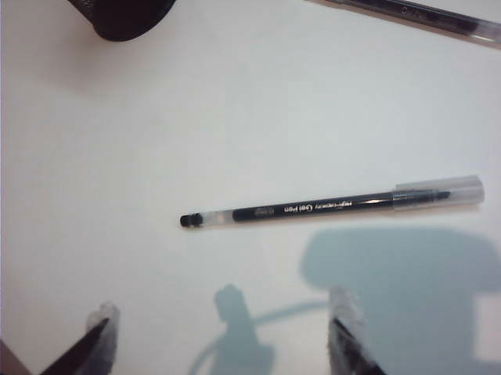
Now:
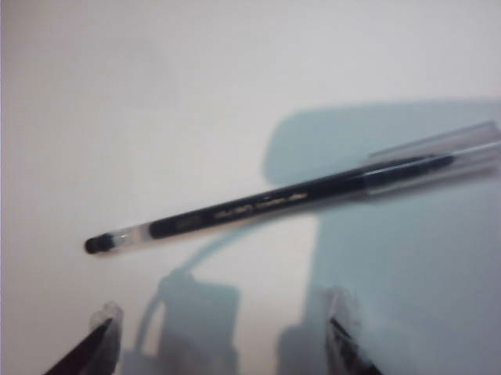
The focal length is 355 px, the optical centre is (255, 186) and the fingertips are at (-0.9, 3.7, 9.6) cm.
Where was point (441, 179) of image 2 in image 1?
[441, 206]
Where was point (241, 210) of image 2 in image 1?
[304, 208]
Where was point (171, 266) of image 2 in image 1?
[243, 243]
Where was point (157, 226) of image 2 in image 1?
[239, 212]
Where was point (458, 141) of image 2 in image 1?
[454, 183]
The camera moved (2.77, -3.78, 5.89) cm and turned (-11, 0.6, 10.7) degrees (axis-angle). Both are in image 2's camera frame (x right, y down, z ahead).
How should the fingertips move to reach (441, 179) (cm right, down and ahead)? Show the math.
In image 1: (441, 206)
Lens distortion: small
Without the rotation = (441, 206) rotated by (11, -0.6, -10.7) degrees = (433, 103)
Parallax in y = 103 - 179 = -76 px
Pixels from centre = 103 - 186 = -83 px
Depth = (focal length * move down - pixels from centre * move ahead) / parallax = (355 * (-3.78) - (-83) * 5.89) / (-76) = (-1341.9 - (-488.87)) / (-76) = -853.03 / (-76) = 11.2 cm
Right of the camera = (x - centre x) * depth / focal length = (441 - 255) * 11.2 / 355 = 5.9 cm
Down from the camera = (y - centre y) * depth / focal length = (179 - 186) * 11.2 / 355 = -0.2 cm
Offset = (right, down, depth) - fingertips = (5.9, -0.2, 11.2) - (-0.9, 3.7, 9.6) = (6.8, -3.9, 1.6) cm
Is that point where the fingertips would close? no
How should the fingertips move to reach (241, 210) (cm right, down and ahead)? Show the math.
In image 1: (304, 208)
Lens distortion: small
Without the rotation = (304, 208) rotated by (11, -0.6, -10.7) degrees = (298, 131)
Parallax in y = 131 - 210 = -79 px
Pixels from centre = 131 - 186 = -55 px
Depth = (focal length * move down - pixels from centre * move ahead) / parallax = (355 * (-3.78) - (-55) * 5.89) / (-79) = (-1341.9 - (-323.95)) / (-79) = -1017.95 / (-79) = 12.9 cm
Right of the camera = (x - centre x) * depth / focal length = (241 - 255) * 12.9 / 355 = -0.5 cm
Down from the camera = (y - centre y) * depth / focal length = (210 - 186) * 12.9 / 355 = 0.9 cm
Offset = (right, down, depth) - fingertips = (-0.5, 0.9, 12.9) - (-0.9, 3.7, 9.6) = (0.4, -2.8, 3.3) cm
Is that point where the fingertips would close? no
